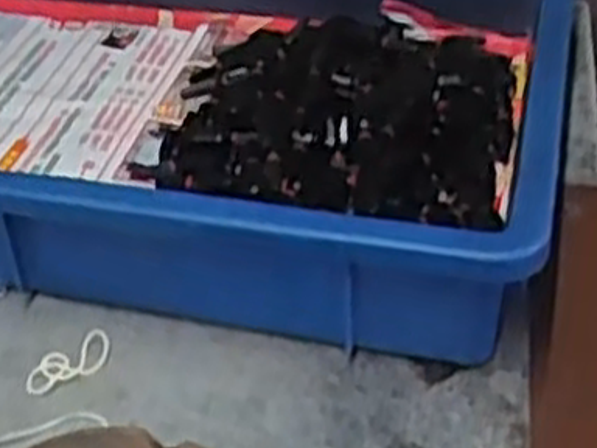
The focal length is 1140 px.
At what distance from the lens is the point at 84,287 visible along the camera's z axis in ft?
1.654

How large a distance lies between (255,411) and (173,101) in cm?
22.2

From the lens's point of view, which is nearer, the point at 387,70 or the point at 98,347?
the point at 98,347

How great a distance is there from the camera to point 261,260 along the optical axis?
0.453 meters

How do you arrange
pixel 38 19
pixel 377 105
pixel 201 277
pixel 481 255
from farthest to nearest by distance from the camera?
pixel 38 19, pixel 377 105, pixel 201 277, pixel 481 255

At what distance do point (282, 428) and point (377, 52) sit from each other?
25.2cm

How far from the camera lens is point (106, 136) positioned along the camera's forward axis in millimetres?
612

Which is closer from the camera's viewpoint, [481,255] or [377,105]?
[481,255]

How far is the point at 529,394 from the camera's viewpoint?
1.556 ft

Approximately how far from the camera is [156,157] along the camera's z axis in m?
0.589

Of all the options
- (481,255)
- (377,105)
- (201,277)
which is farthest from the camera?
(377,105)

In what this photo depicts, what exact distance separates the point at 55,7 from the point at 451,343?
0.375 metres

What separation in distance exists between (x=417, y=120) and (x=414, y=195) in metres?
0.047

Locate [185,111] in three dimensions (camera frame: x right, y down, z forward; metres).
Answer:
(-0.062, -0.062, 0.626)

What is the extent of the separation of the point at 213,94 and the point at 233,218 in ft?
0.636

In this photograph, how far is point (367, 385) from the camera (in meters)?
0.480

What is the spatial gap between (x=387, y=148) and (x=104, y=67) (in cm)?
19.5

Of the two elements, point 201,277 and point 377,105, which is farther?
point 377,105

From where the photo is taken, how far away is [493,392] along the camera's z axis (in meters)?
0.478

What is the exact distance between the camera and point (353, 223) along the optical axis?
434mm

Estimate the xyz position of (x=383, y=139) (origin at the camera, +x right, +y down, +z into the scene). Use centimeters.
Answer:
(4.0, -4.1, 56.0)

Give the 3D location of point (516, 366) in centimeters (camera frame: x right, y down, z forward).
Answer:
(8.6, 5.6, 48.6)

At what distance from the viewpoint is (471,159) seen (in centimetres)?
57.2
